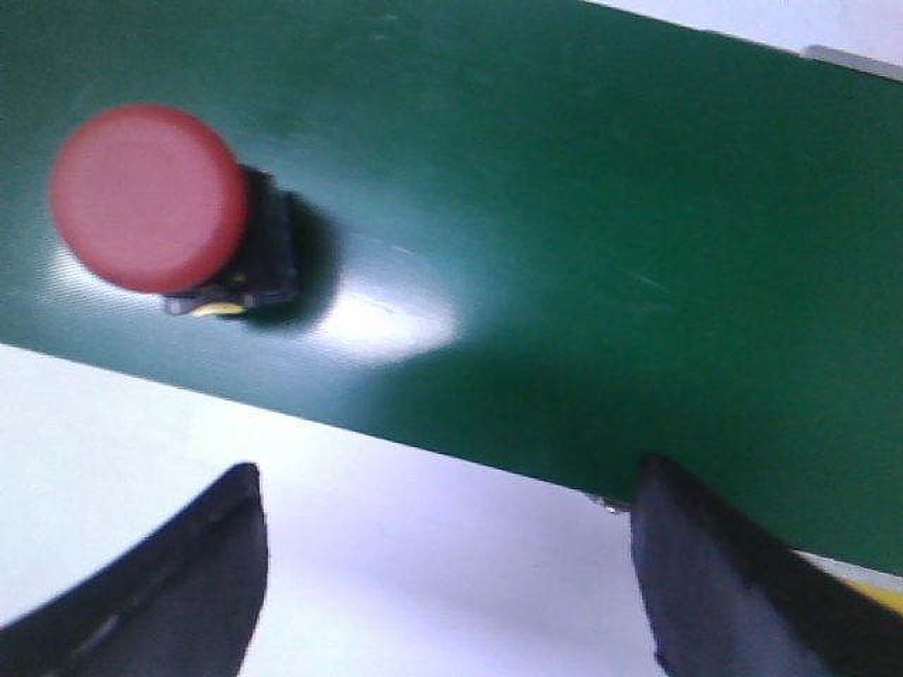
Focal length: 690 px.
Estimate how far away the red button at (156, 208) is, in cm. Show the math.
Real size ≈ 3.7 cm
Opposite edges: (89, 118), (208, 276)
Apparent size = √((208 - 89)² + (276 - 118)²) = 198 px
Distance = focal length × real size / apparent size = 690 × 3.7 / 198 = 12.9 cm
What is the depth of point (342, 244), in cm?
21.2
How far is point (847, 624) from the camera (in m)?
0.068
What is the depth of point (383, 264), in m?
0.212
